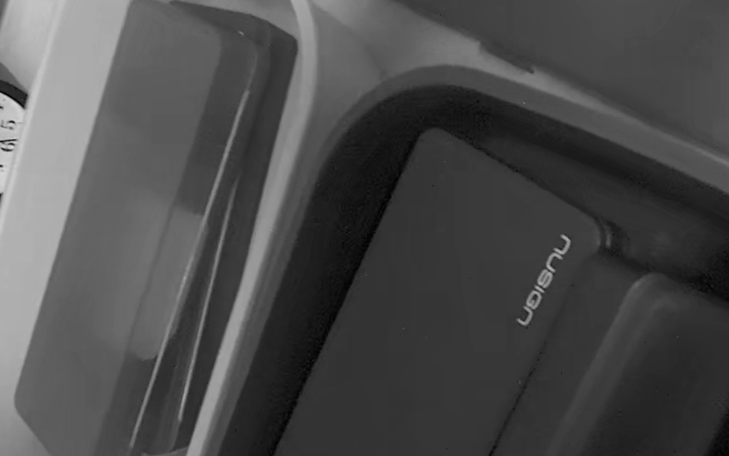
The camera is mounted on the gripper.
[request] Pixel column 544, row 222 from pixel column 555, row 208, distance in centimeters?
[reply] 0.5
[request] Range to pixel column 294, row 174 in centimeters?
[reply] 21.5
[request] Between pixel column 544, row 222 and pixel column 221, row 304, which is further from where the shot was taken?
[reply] pixel column 221, row 304
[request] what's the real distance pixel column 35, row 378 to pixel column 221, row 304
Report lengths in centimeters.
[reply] 9.2
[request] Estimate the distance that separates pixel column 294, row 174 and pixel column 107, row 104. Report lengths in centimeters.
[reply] 12.1
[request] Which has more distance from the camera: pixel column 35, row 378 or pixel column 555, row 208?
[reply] pixel column 35, row 378
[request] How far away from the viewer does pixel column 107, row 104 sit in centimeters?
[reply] 28.8
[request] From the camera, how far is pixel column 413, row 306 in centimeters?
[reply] 19.3
